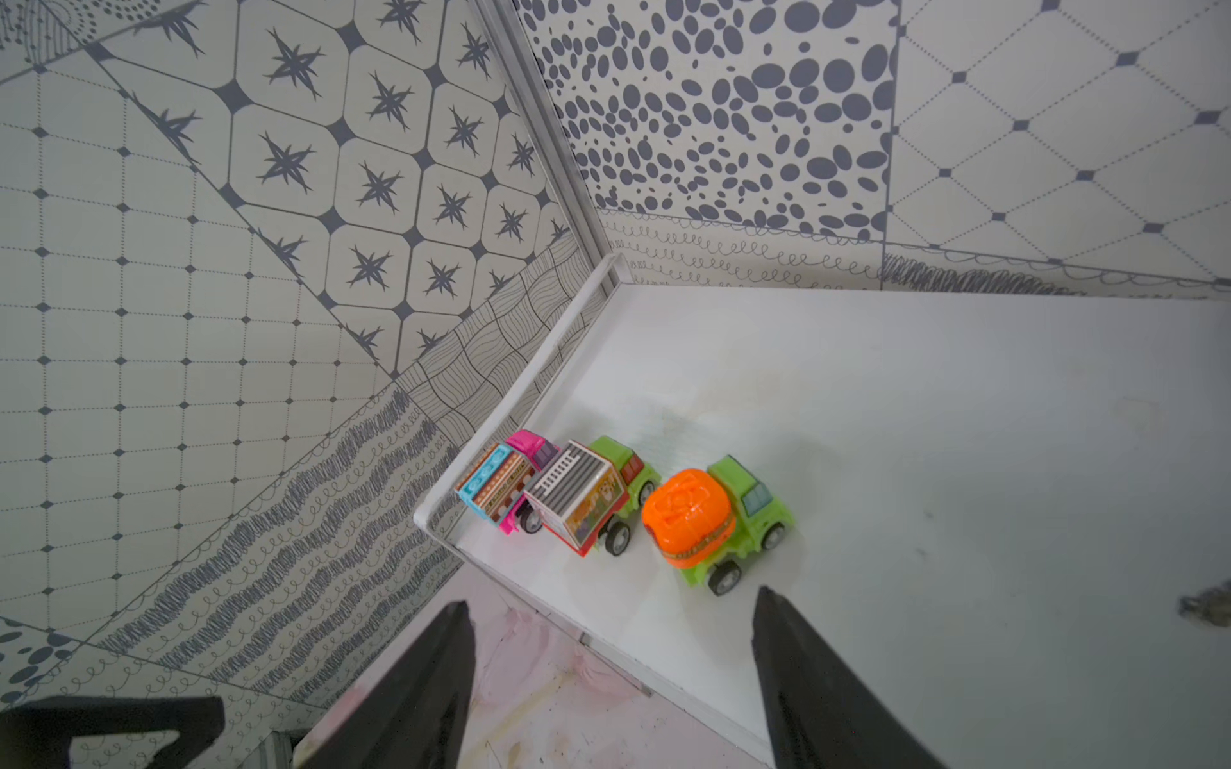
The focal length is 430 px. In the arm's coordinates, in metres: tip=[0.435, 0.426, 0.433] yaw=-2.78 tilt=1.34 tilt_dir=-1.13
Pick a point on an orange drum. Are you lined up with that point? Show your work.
Orange drum: at (715, 526)
Spot straight below the gripper: (691, 724)
Gap right in the picture ≈ 0.023 m
Gap up in the picture ≈ 0.038 m
Picture right, in the arm's axes = (cos(yaw), sin(yaw)) = (cos(-2.78), sin(-2.78)) = (-0.935, -0.354)
Picture up, in the arm's axes = (-sin(yaw), cos(yaw)) = (0.354, -0.935)
Move = gap right × picture right + gap up × picture up = 0.023 × (-0.935, -0.354) + 0.038 × (0.354, -0.935) = (-0.008, -0.044) m
Goal = tip + move = (0.435, 0.426) + (-0.008, -0.044) = (0.427, 0.382) m
Distance to move = √((-0.008)² + (-0.044)²) = 0.045 m
Lined up (within 0.02 m)? 0.045 ≥ 0.02, so no
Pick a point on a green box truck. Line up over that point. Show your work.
Green box truck: at (586, 497)
Spot straight below the gripper: (691, 724)
Gap right in the picture ≈ -0.021 m
Gap up in the picture ≈ 0.056 m
Picture right, in the arm's axes = (cos(yaw), sin(yaw)) = (cos(-2.78), sin(-2.78)) = (-0.935, -0.354)
Picture up, in the arm's axes = (-sin(yaw), cos(yaw)) = (0.354, -0.935)
Move = gap right × picture right + gap up × picture up = -0.021 × (-0.935, -0.354) + 0.056 × (0.354, -0.935) = (0.039, -0.045) m
Goal = tip + move = (0.435, 0.426) + (0.039, -0.045) = (0.474, 0.381) m
Distance to move = √(0.039² + (-0.045)²) = 0.060 m
Lined up already (within 0.02 m)? 0.060 ≥ 0.02, so no
